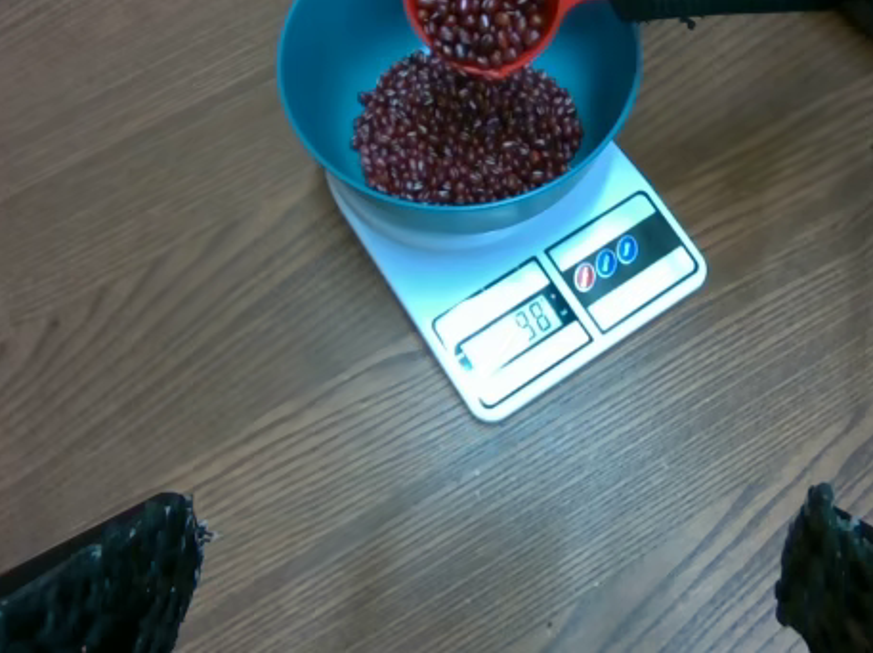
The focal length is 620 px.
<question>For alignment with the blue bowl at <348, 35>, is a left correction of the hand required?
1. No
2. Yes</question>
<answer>2. Yes</answer>
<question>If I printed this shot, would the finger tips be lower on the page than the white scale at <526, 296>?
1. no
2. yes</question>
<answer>2. yes</answer>
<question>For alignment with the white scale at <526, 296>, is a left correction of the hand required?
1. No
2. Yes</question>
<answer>1. No</answer>
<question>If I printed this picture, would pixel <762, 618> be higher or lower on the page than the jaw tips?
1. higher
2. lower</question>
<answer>2. lower</answer>
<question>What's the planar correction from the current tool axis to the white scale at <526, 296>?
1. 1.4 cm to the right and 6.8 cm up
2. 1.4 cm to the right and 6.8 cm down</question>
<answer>2. 1.4 cm to the right and 6.8 cm down</answer>
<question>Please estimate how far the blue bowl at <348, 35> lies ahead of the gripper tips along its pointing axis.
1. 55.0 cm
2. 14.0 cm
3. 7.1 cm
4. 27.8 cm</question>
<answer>4. 27.8 cm</answer>
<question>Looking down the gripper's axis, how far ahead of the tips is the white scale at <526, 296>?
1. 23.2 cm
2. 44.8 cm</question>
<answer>1. 23.2 cm</answer>
